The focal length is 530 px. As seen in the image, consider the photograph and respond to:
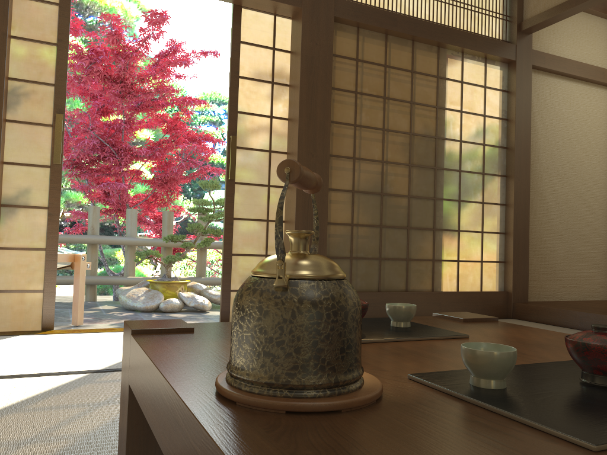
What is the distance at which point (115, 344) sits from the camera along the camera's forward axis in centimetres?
272

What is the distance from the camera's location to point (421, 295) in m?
4.12

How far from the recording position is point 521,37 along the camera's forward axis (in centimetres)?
459

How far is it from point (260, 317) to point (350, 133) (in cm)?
344

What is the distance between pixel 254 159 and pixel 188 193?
6271 mm

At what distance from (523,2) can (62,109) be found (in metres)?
3.88

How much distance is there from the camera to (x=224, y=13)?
33.0ft

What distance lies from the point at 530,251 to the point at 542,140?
102 cm

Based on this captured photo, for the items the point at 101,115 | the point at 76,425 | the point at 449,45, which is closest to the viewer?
the point at 76,425

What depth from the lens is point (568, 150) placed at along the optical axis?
4.91m

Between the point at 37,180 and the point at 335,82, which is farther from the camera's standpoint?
the point at 335,82

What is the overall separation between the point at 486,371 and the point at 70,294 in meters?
9.18

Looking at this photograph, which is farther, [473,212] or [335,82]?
[473,212]

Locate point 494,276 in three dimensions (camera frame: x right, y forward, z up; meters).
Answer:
(1.64, 4.51, -0.42)

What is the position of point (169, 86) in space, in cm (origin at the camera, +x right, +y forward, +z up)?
(-156, 612, 165)

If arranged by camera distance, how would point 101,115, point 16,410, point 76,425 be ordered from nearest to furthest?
point 76,425 < point 16,410 < point 101,115

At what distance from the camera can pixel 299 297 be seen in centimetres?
62

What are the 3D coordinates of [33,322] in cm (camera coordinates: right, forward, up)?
(-160, 312, -57)

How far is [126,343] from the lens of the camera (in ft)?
3.70

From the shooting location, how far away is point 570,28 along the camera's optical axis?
496 centimetres

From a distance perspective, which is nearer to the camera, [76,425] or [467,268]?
[76,425]

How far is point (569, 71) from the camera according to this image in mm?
4839

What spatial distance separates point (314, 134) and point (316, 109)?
18cm
